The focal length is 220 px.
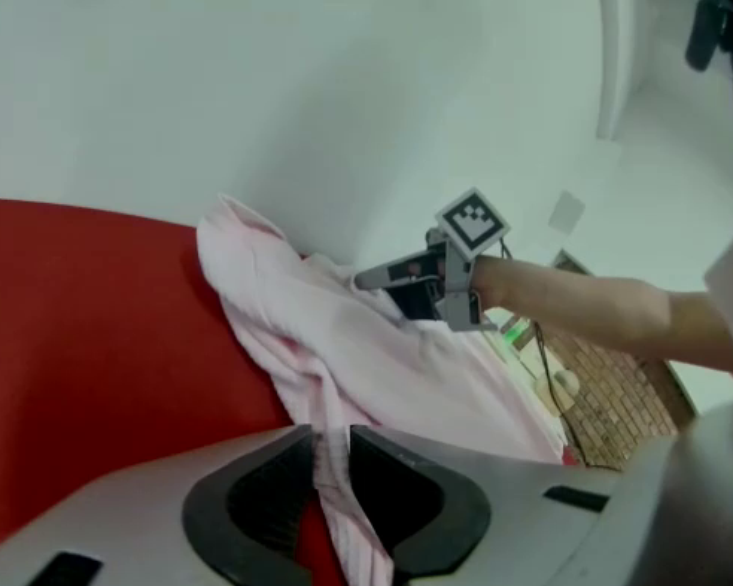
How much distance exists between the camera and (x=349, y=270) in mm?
377

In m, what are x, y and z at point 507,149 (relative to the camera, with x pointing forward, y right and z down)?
(0.497, 0.362, -0.362)

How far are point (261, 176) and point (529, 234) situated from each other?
4.317 feet

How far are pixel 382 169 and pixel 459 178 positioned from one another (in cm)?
22.2

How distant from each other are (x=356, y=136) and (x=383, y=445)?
1.096 feet

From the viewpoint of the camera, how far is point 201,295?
0.472 ft

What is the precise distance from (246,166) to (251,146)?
0.073ft

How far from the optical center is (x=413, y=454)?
2.75 inches

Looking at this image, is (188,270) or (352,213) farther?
(352,213)

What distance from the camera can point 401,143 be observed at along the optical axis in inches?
12.77

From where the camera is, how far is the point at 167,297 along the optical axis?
11.9 centimetres

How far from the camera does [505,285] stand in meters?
0.251

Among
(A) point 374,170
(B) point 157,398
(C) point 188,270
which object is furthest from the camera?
(A) point 374,170

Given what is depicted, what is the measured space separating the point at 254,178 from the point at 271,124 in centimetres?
6.4

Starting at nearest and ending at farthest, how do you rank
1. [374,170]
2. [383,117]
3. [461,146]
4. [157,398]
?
[157,398]
[383,117]
[374,170]
[461,146]

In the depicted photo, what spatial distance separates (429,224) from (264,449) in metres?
0.517

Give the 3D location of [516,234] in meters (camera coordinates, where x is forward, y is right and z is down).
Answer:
(0.942, 0.669, -0.266)

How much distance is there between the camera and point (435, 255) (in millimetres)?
260

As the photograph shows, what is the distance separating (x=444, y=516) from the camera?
3.9 cm

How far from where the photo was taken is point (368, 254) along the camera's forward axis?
44.4 centimetres

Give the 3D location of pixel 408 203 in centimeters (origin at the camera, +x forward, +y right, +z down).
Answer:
(42.1, 8.2, -16.8)

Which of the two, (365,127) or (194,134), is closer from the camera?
(194,134)

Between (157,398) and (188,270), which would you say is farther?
(188,270)
